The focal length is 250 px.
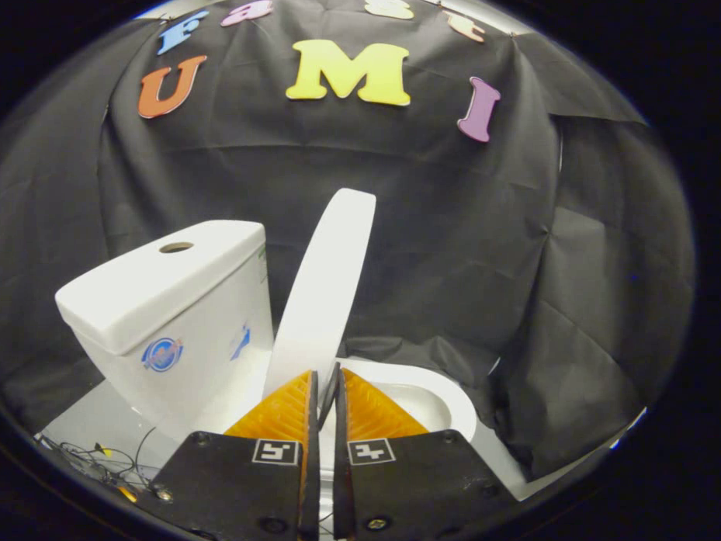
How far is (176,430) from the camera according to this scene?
16.7 cm

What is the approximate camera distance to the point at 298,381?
0.382ft

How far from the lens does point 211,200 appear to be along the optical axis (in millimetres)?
764

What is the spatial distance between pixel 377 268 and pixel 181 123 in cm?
101.1

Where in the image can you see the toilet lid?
[326,278]

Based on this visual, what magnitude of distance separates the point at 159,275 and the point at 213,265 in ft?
0.250

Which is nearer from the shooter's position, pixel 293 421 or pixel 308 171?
pixel 293 421

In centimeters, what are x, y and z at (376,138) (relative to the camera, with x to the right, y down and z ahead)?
(6.3, -48.1, 69.3)

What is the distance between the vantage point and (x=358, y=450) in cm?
6.1

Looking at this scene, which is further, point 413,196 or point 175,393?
point 413,196

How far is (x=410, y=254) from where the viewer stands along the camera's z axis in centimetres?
91.9

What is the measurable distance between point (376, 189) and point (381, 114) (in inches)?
11.76

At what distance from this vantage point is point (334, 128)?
66.8 cm

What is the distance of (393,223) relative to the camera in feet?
2.819

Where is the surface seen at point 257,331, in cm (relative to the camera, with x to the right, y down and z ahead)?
(-19.0, 13.1, 42.6)

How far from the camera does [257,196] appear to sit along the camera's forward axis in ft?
2.554

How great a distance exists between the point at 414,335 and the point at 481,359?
0.375 metres

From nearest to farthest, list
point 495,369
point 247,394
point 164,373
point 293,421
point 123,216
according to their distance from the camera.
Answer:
point 293,421, point 164,373, point 247,394, point 123,216, point 495,369
